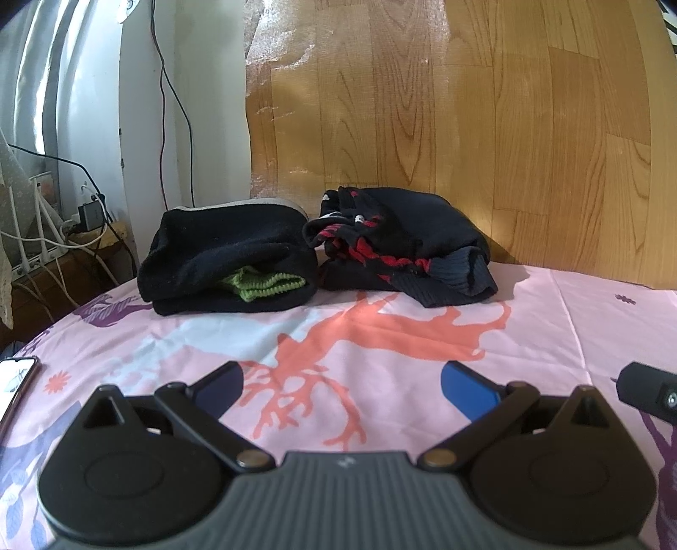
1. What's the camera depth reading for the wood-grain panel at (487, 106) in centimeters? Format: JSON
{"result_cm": 35.9}
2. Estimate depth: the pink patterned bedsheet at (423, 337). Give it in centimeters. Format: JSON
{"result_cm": 24.5}
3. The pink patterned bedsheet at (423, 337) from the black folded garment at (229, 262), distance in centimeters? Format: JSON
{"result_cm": 18.2}
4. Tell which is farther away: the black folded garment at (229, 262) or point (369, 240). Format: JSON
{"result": "point (369, 240)"}
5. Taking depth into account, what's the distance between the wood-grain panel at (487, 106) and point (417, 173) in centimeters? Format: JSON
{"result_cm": 15.1}
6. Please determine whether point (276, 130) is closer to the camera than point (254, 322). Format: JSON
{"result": false}
